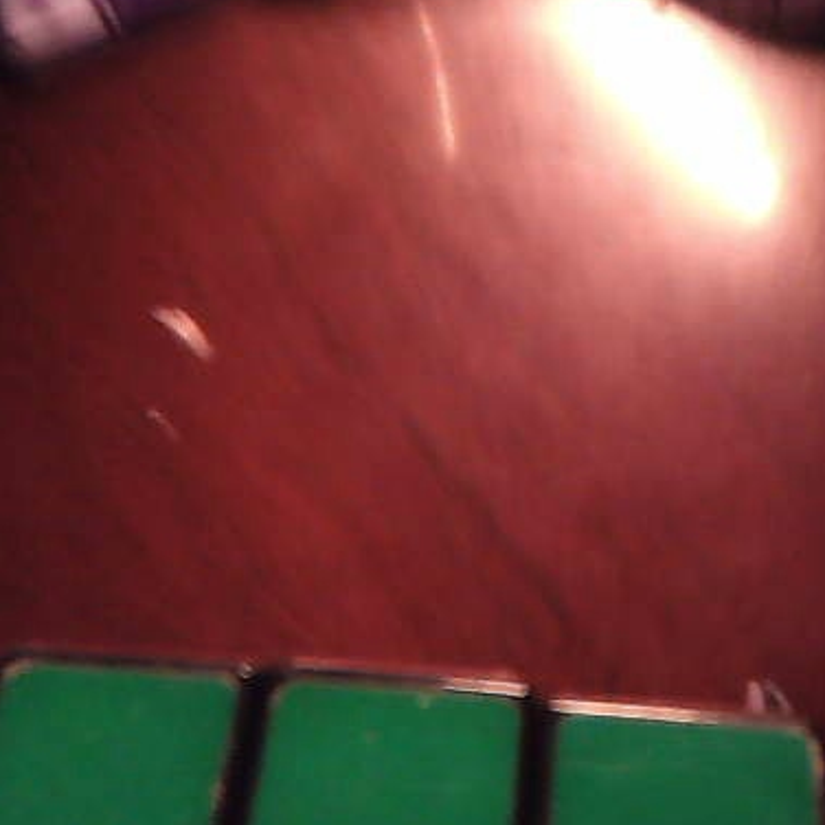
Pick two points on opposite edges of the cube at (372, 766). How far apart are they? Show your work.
Real size: about 1.7 cm
Opposite edges: (261, 759), (519, 776)
Size in the image = sqrt((519 - 261)^2 + (776 - 759)^2) = 259 px
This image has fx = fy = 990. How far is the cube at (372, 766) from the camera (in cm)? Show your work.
Distance from the camera = focal length * real size / size in the image = 990 * 1.7 / 259 = 6.5 cm
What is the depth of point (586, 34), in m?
0.17
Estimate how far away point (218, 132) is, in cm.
17.2
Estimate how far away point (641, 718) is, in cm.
6.9
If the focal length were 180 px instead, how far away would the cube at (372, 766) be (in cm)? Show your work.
Distance from the camera = focal length * real size / size in the image = 180 * 1.7 / 259 = 1.2 cm
